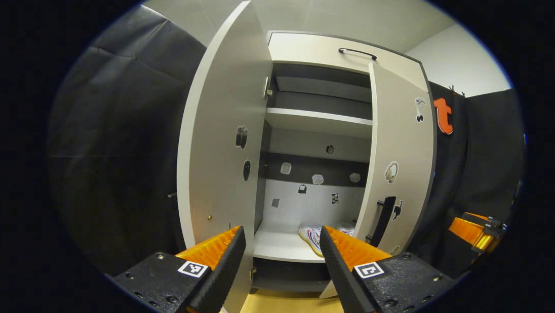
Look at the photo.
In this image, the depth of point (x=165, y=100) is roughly 51.8 cm.
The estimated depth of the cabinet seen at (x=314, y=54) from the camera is 33.5 cm.
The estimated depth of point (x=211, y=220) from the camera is 15.3 cm.
